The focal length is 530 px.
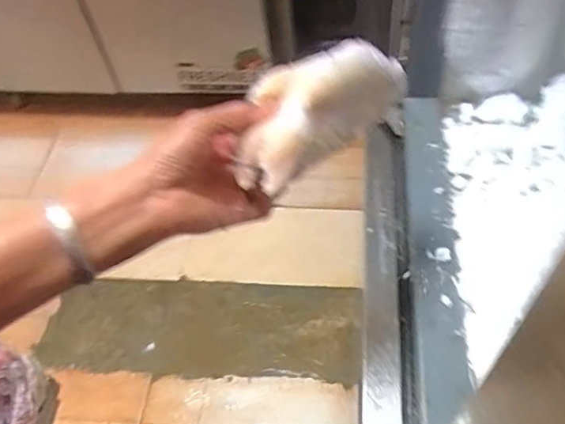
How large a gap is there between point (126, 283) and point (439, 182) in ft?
3.96

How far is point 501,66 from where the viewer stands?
0.69m

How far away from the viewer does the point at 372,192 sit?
0.72 metres

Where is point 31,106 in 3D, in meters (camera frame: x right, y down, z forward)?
(-0.990, -0.414, 2.243)

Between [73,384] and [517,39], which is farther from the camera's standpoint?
[73,384]

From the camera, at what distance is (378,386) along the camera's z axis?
55.0 centimetres

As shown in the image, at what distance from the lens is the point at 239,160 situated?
0.41 meters

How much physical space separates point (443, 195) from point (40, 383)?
20.45 inches

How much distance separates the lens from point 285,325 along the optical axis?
154.2 centimetres

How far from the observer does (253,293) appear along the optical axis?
163.3 cm

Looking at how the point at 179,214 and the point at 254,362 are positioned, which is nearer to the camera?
the point at 179,214

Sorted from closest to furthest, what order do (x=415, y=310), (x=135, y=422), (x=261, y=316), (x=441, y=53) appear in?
(x=415, y=310)
(x=441, y=53)
(x=135, y=422)
(x=261, y=316)

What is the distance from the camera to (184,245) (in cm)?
168.7

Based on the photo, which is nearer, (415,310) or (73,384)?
(415,310)

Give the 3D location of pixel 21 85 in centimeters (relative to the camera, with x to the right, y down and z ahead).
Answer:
(-106.2, -51.5, 232.7)

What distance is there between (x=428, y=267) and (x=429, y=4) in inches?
13.09

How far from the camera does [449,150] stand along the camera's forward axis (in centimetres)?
69.2

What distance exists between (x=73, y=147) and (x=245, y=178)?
208.0 cm

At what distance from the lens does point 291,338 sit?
4.981 feet

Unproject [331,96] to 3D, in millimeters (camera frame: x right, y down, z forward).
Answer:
(38, -86, 407)

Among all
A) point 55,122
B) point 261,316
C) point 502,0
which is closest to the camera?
point 502,0

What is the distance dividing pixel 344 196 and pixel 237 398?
0.78m

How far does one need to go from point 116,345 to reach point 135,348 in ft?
0.18
